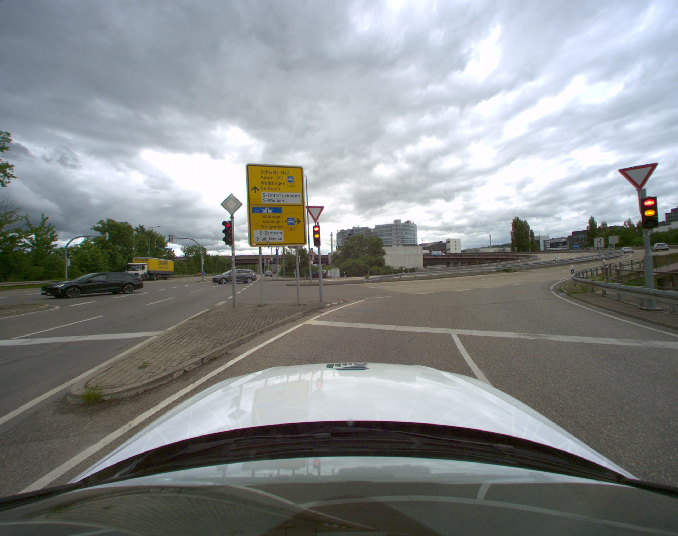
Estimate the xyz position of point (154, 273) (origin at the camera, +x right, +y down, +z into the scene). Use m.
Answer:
(-35.04, 1.34, 47.07)

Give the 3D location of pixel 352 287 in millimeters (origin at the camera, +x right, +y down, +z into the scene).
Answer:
(677, 1611, 19692)

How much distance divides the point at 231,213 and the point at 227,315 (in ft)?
13.6

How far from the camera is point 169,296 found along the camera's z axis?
15606mm

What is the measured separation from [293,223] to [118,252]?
47708 millimetres

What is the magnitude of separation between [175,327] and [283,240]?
4.73m

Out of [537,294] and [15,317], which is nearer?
[15,317]

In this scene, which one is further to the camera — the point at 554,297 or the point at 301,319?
the point at 554,297

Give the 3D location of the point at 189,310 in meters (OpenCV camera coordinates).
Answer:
(-6.13, 1.71, 10.10)

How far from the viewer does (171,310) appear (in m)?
10.1

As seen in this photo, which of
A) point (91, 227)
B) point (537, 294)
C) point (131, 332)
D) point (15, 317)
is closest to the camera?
point (131, 332)

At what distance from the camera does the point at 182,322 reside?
7456mm

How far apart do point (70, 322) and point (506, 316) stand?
1324 cm

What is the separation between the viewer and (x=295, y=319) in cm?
742

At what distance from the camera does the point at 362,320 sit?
7.22 m

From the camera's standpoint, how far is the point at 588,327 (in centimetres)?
597

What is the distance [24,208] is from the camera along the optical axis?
2593 centimetres

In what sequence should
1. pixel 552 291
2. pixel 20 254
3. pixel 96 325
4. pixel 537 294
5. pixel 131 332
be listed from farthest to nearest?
pixel 20 254 → pixel 552 291 → pixel 537 294 → pixel 96 325 → pixel 131 332

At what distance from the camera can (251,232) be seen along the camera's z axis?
32.6 ft

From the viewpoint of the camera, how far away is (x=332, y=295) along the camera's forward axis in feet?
48.8

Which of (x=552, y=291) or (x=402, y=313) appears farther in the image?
(x=552, y=291)

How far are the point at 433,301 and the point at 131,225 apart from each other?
5240cm

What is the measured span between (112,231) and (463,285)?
51861 millimetres
